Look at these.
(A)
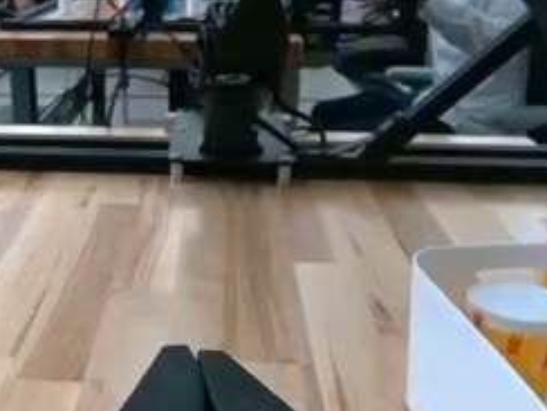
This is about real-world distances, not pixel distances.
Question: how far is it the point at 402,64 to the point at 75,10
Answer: approx. 117.3 centimeters

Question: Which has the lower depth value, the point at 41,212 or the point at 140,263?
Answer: the point at 140,263

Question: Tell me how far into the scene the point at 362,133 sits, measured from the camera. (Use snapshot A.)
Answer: approx. 86.2 centimeters

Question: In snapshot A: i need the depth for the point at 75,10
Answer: approx. 212.4 centimeters

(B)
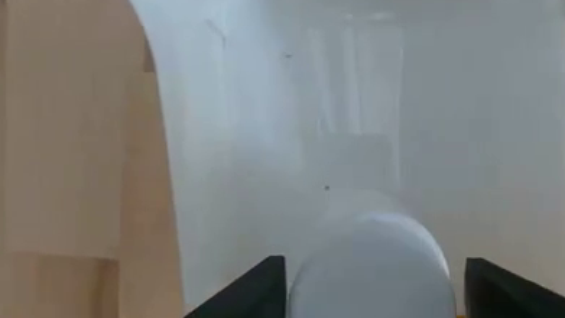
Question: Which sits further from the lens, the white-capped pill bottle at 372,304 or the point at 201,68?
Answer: the point at 201,68

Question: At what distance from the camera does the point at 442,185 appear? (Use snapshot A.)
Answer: approx. 78.3 centimeters

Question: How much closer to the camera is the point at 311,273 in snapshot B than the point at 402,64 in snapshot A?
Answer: 261.0 centimeters

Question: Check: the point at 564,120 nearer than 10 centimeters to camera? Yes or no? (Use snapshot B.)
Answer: no

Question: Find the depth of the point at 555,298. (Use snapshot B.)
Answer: approx. 7.5 centimeters

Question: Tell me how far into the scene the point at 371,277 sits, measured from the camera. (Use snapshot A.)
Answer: approx. 55.9 centimeters

